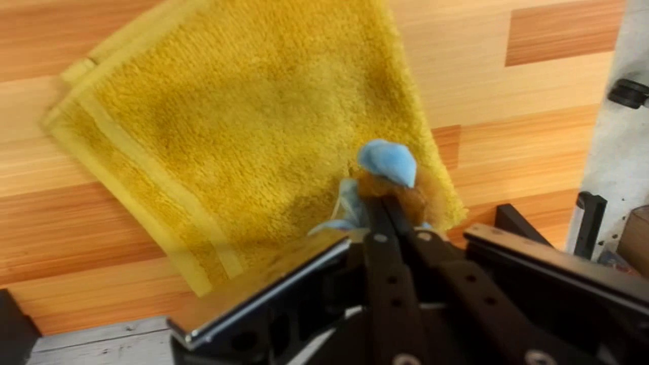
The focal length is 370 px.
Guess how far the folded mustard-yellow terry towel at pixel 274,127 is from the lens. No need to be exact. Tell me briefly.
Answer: 0.20 m or so.
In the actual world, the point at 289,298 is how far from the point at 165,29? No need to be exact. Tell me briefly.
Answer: About 0.14 m.
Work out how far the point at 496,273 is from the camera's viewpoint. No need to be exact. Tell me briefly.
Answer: Looks like 0.12 m.
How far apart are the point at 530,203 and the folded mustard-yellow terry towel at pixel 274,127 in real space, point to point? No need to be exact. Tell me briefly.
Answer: approx 0.19 m
